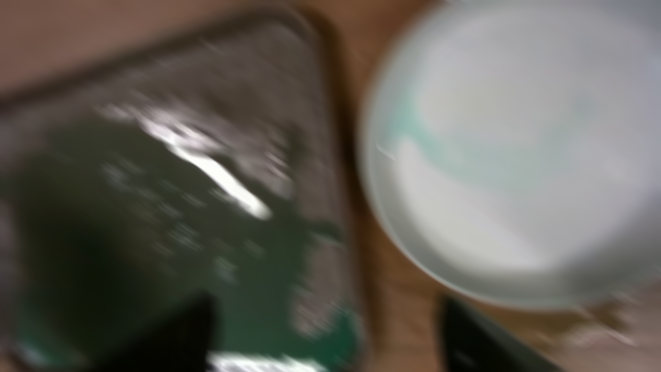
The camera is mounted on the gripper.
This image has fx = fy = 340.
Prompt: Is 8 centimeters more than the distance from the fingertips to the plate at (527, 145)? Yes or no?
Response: No

